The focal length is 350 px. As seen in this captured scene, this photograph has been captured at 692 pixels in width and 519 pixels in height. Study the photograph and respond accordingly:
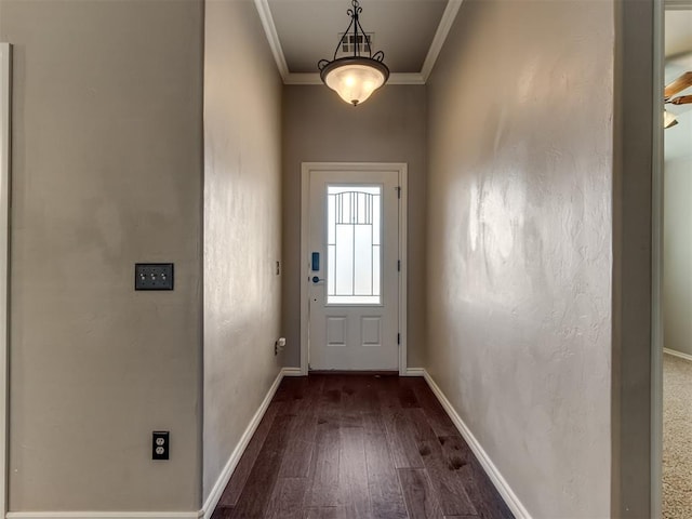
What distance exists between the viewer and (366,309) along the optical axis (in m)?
3.55

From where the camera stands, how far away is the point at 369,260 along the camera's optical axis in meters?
3.54

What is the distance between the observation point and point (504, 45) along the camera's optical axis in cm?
178

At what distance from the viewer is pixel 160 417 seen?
153cm

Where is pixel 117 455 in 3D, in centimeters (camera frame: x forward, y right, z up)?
(153, -101, -86)

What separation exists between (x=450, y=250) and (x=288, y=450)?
1798 mm

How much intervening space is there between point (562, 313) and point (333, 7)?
2546mm

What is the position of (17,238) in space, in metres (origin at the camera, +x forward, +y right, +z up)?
(1.54, -1.46, 0.09)

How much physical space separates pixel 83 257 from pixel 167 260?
1.22ft

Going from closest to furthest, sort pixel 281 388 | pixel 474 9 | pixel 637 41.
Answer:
pixel 637 41, pixel 474 9, pixel 281 388

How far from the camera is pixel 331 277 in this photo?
3.54 metres

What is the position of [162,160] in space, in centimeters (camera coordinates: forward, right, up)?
(153, -81, 44)

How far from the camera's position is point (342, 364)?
356 centimetres

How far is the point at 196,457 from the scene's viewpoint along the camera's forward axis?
152 centimetres

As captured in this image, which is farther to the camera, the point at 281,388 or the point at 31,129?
the point at 281,388

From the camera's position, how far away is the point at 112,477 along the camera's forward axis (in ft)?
5.03

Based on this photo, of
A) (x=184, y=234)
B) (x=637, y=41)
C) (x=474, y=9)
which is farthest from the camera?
(x=474, y=9)

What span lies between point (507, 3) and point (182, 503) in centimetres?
281

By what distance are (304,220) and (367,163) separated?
84 centimetres

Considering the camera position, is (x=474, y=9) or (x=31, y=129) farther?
(x=474, y=9)

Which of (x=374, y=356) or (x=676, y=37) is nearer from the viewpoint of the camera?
(x=676, y=37)

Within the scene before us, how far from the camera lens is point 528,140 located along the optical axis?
5.07ft

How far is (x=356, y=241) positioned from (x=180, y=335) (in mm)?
2239
